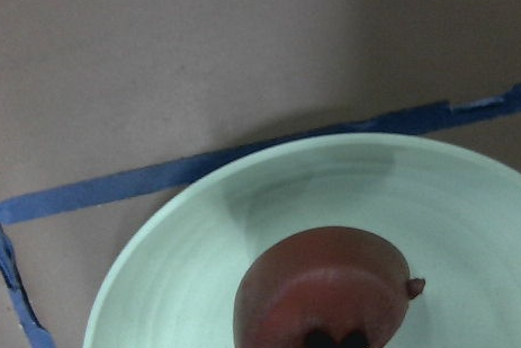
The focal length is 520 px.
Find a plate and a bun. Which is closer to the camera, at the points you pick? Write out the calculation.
Plate: at (515, 248), depth ≈ 19.0 cm
Bun: at (314, 287), depth ≈ 15.2 cm
Compare the depths: 15.2 < 19.0
Closer to the camera: bun
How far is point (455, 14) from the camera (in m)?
0.18
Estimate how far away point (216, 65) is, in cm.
18.2
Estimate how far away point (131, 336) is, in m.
0.20
